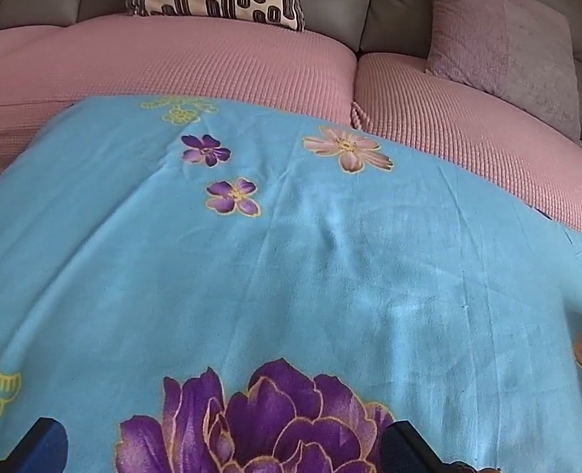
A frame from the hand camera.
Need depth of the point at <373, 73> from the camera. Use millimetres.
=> 697 millimeters
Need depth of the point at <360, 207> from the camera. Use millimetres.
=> 301 millimeters
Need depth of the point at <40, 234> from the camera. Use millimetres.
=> 211 millimeters
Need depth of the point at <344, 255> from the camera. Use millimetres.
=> 259 millimeters
